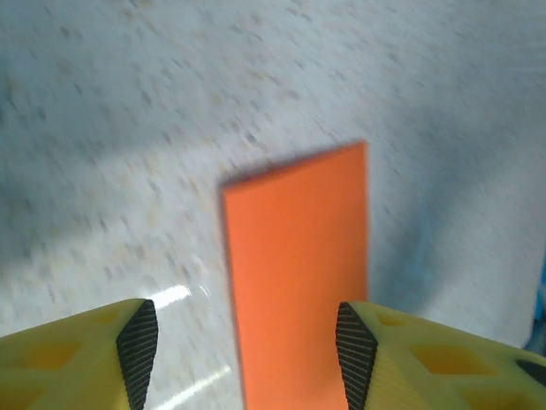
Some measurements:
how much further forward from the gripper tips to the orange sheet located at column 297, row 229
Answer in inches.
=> 3.0 in more.
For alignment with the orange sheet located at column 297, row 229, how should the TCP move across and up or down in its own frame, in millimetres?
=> Go 23 mm right and 25 mm down.
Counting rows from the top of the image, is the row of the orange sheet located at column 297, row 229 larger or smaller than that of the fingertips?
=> The row number is smaller for the orange sheet located at column 297, row 229.
